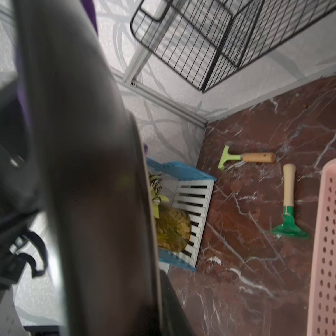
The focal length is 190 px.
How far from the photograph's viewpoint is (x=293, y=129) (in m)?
0.52

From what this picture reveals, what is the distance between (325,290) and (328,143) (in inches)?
10.47

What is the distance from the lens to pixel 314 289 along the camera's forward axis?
30.5cm

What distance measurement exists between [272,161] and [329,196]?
188mm

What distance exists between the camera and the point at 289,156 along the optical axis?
1.640 ft

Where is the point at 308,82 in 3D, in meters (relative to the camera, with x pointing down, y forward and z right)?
(-0.197, 0.530, 0.338)

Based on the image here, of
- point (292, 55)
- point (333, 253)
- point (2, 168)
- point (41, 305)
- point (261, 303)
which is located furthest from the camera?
point (41, 305)

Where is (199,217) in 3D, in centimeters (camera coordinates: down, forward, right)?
(15.7, 66.6, 10.0)

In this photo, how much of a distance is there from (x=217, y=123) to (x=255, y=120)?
18.1cm

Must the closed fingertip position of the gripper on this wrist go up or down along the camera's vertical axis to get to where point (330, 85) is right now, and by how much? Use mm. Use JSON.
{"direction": "up", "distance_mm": 221}

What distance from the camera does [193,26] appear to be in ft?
1.47

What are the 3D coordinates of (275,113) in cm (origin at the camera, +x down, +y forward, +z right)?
(-14.0, 57.6, 28.9)

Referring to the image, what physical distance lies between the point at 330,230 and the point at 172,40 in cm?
52.7

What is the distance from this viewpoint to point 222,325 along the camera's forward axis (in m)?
0.49

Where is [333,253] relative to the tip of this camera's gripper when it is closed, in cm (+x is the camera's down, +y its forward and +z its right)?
(6.9, 23.7, 25.6)

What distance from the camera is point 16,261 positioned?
5.90 inches

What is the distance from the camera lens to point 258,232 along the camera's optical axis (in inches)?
19.60

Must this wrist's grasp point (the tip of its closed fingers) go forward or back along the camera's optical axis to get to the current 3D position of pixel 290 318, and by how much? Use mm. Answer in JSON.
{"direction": "forward", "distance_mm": 295}

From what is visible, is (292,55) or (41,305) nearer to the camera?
(292,55)

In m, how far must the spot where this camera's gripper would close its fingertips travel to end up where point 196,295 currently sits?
0.59

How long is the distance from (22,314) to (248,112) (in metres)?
0.97

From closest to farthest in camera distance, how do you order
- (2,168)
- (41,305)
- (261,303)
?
1. (2,168)
2. (261,303)
3. (41,305)

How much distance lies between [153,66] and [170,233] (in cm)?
54.6

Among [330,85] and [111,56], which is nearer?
[330,85]

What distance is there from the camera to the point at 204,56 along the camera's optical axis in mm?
569

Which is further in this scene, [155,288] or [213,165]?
[213,165]

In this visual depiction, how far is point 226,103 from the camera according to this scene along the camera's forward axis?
74.7 cm
